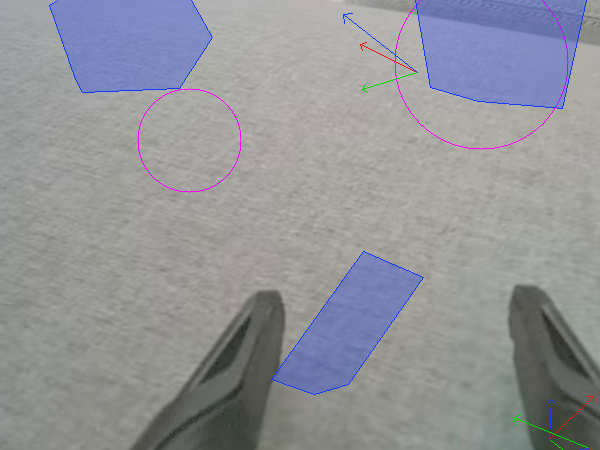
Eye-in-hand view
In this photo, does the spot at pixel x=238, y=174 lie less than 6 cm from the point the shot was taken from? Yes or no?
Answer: no
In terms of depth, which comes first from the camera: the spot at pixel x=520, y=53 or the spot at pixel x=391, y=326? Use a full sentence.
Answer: Of the spot at pixel x=520, y=53 and the spot at pixel x=391, y=326, the camera is closer to the spot at pixel x=391, y=326.
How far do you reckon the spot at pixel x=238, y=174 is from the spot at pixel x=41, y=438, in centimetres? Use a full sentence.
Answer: From the spot at pixel x=238, y=174 to the spot at pixel x=41, y=438 it is 8.2 cm.
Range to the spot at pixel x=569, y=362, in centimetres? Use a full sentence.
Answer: In camera coordinates, the spot at pixel x=569, y=362 has a depth of 8.1 cm.
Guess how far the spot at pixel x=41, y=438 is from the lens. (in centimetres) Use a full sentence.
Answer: Relative to the camera, the spot at pixel x=41, y=438 sits at a depth of 10.3 cm.
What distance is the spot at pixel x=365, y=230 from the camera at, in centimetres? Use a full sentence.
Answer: The estimated depth of the spot at pixel x=365, y=230 from the camera is 13.8 cm.
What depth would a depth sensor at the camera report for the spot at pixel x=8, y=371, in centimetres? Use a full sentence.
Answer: Seen from the camera, the spot at pixel x=8, y=371 lies at a depth of 11.5 cm.
